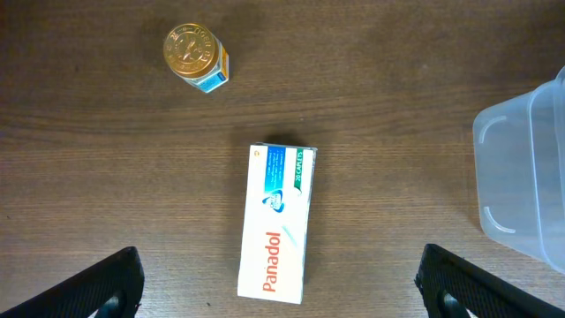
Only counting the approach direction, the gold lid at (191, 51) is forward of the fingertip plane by 15.1 centimetres.
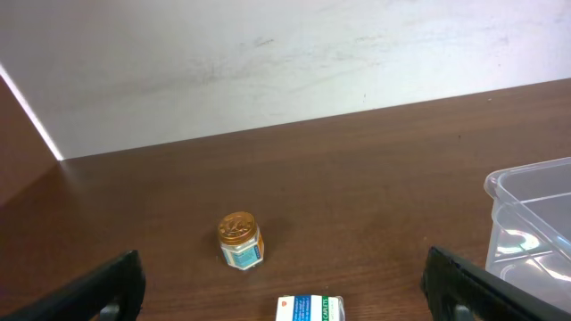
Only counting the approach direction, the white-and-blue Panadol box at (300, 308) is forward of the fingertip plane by 8.3 centimetres.
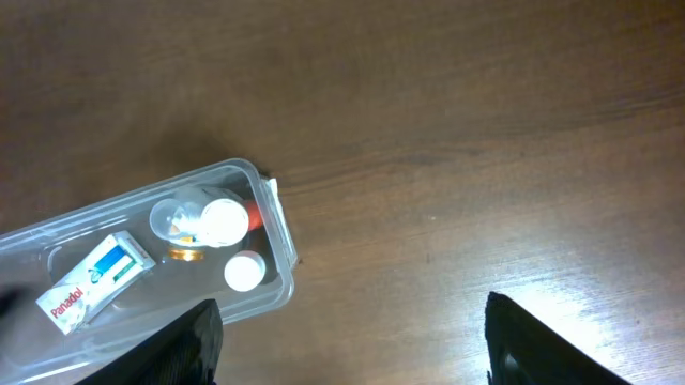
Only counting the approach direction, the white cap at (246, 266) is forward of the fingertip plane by 15.5 centimetres.
